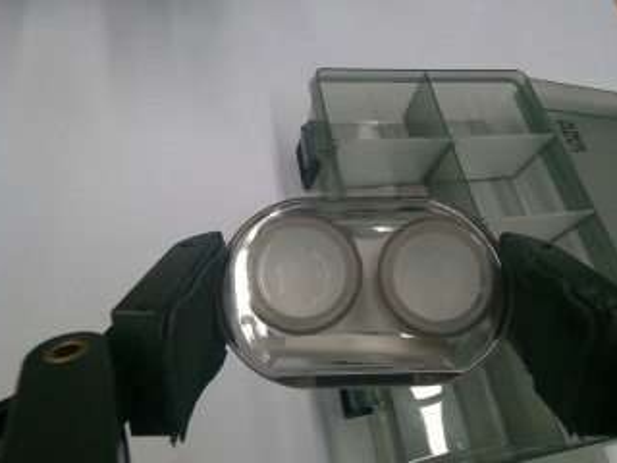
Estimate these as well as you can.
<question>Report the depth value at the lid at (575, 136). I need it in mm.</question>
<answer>263</answer>
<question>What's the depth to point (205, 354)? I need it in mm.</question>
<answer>77</answer>
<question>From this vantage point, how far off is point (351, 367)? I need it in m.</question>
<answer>0.074</answer>
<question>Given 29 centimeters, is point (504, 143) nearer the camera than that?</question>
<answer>yes</answer>
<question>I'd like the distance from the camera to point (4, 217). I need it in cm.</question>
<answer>20.6</answer>
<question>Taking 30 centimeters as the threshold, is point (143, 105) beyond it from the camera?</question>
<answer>no</answer>
